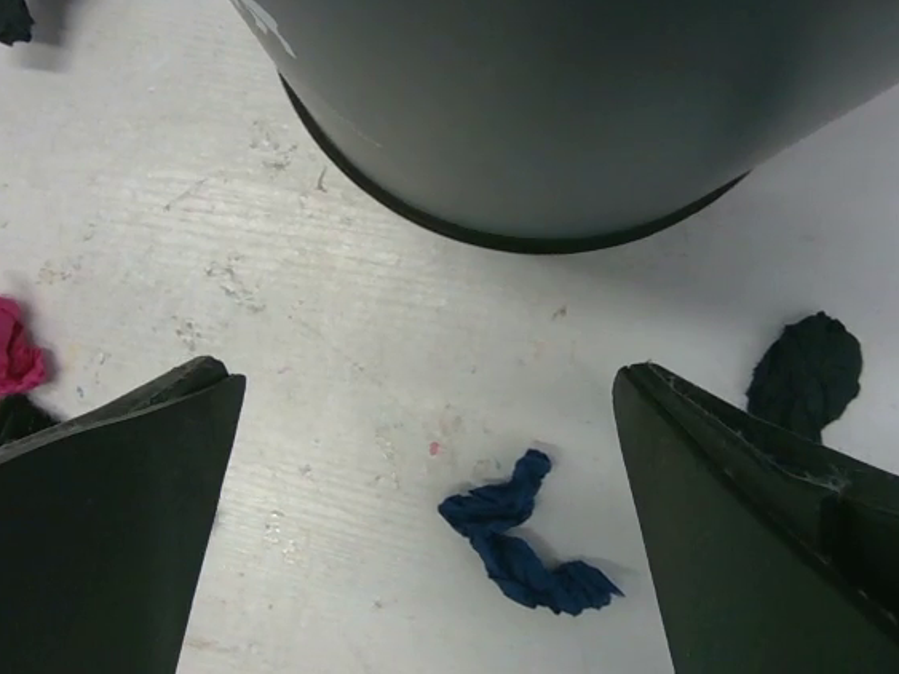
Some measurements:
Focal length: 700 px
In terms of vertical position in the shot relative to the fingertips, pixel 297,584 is further down.
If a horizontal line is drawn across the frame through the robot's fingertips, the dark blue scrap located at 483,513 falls below it.
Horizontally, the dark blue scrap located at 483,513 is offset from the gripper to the right.
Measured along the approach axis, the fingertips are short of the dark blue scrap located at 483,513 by 1.0 inches.
